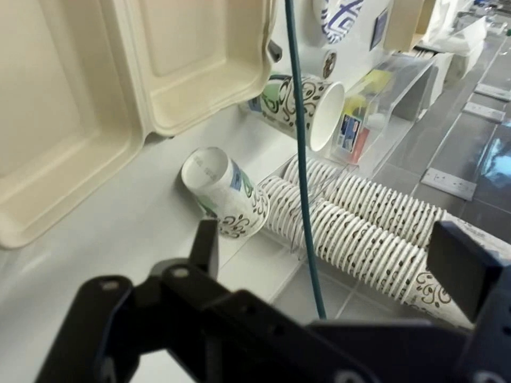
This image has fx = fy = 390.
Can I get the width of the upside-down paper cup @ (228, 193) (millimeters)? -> 67 millimeters
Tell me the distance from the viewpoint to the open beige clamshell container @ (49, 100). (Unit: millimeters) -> 286 millimeters
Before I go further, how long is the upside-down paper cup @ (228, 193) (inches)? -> 5.4 inches
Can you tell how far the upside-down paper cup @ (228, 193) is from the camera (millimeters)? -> 458 millimeters
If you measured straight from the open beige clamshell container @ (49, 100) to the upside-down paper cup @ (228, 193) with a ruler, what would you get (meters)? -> 0.222 meters
